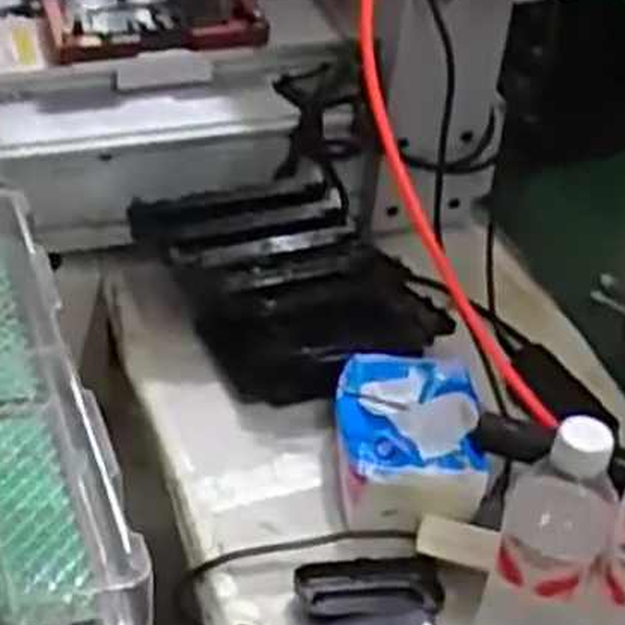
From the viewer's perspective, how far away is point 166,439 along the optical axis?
1017mm

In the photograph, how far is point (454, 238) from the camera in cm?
128.8

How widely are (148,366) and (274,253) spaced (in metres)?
0.161

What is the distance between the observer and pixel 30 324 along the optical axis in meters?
0.905

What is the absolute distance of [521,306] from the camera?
120.4 centimetres

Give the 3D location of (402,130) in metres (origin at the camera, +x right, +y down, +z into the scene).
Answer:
(0.082, -0.170, 1.101)

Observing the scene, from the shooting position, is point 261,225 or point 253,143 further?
point 253,143

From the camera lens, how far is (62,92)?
3.736 feet

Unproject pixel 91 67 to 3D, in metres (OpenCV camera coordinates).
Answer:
(-0.224, -0.248, 1.146)

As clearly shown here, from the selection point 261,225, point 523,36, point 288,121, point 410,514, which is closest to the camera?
point 410,514

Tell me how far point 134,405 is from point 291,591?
27.8cm

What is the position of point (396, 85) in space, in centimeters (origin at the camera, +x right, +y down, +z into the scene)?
(7.2, -20.0, 103.6)

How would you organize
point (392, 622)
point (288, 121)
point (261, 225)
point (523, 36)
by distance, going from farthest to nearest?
point (523, 36) > point (288, 121) > point (261, 225) > point (392, 622)

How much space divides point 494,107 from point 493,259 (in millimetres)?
153

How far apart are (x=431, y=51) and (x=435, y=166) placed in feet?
0.712

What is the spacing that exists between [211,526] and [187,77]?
494 mm

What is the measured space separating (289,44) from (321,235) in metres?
0.263

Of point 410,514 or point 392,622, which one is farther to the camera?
point 410,514

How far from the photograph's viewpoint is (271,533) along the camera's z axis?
0.902 meters

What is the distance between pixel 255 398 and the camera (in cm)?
105.7

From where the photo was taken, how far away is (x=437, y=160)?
1154mm

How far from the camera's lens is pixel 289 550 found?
892mm

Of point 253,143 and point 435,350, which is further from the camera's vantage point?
point 253,143
